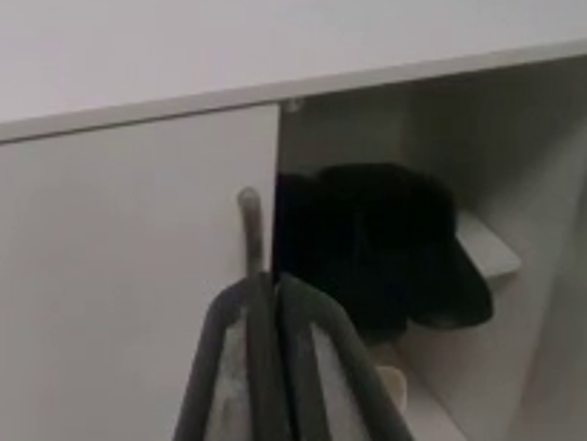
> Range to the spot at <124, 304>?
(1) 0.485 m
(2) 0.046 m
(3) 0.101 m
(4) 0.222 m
(1) 0.485 m
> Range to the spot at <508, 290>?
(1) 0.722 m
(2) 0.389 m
(1) 0.722 m
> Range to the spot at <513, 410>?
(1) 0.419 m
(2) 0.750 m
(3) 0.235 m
(2) 0.750 m
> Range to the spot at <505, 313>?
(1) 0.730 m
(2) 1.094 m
(1) 0.730 m
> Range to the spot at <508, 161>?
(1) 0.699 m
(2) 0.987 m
(1) 0.699 m
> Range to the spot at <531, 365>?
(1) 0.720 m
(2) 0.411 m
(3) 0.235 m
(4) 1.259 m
(1) 0.720 m
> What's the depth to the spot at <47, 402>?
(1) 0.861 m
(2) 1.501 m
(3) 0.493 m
(3) 0.493 m
